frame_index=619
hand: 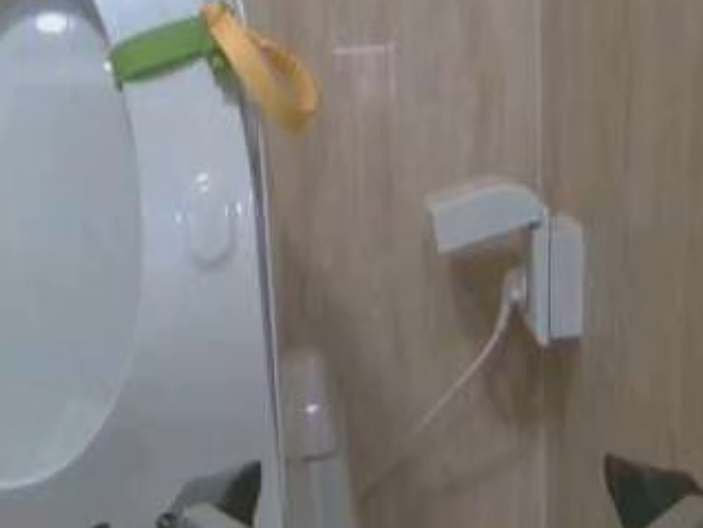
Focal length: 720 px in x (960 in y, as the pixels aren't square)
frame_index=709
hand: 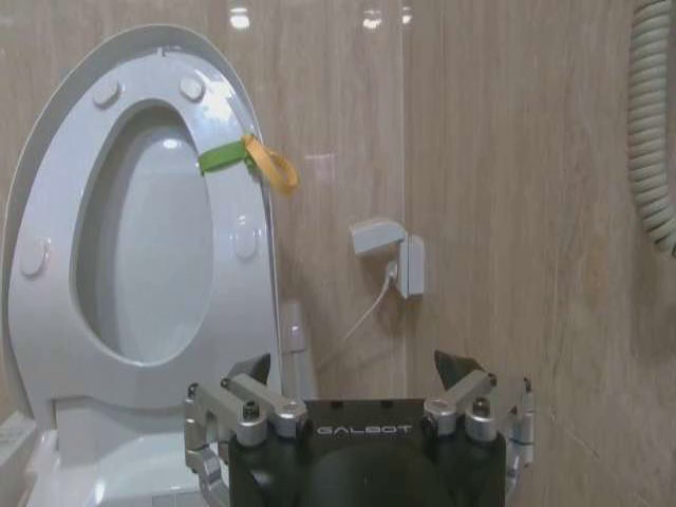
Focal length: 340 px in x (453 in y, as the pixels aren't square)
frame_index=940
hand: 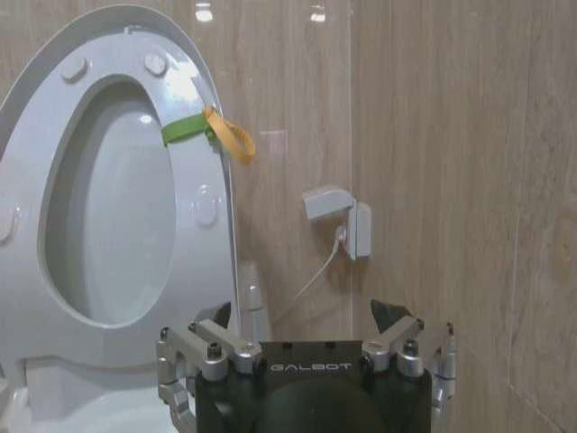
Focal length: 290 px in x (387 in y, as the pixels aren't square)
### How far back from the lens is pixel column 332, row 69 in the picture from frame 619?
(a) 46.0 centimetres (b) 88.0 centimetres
(b) 88.0 centimetres

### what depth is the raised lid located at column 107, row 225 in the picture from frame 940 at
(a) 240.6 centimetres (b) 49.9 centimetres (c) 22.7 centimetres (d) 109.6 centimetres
(b) 49.9 centimetres

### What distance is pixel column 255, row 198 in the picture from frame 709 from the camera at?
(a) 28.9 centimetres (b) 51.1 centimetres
(b) 51.1 centimetres

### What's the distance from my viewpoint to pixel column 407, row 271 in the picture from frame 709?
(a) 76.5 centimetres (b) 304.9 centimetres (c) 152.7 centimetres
(a) 76.5 centimetres

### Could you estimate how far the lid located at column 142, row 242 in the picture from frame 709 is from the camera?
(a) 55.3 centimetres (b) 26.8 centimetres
(a) 55.3 centimetres

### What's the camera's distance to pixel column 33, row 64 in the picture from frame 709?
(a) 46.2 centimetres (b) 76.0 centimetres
(b) 76.0 centimetres

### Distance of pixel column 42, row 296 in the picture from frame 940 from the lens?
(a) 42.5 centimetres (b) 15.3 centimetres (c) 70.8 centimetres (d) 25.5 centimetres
(a) 42.5 centimetres

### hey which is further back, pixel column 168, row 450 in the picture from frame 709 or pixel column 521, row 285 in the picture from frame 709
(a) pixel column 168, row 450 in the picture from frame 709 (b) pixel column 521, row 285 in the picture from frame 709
(a) pixel column 168, row 450 in the picture from frame 709

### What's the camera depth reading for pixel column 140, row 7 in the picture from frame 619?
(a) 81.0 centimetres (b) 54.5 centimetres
(b) 54.5 centimetres

